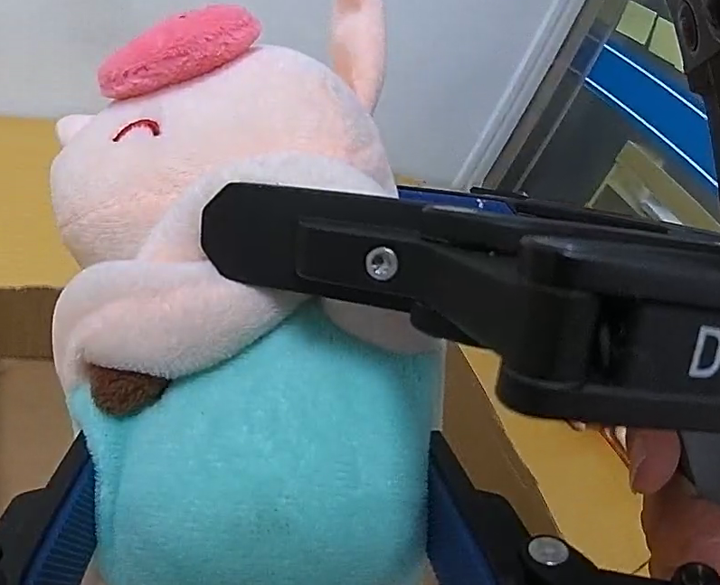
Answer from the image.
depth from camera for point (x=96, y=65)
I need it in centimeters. 63.9 centimetres
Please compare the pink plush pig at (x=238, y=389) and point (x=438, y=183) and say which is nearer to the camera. the pink plush pig at (x=238, y=389)
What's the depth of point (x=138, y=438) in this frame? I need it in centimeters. 9.4 centimetres
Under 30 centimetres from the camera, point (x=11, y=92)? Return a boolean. false
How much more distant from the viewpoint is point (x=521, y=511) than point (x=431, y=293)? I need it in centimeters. 38.3 centimetres
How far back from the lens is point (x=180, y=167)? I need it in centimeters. 10.2 centimetres
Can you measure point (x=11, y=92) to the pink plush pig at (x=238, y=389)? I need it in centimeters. 72.5 centimetres
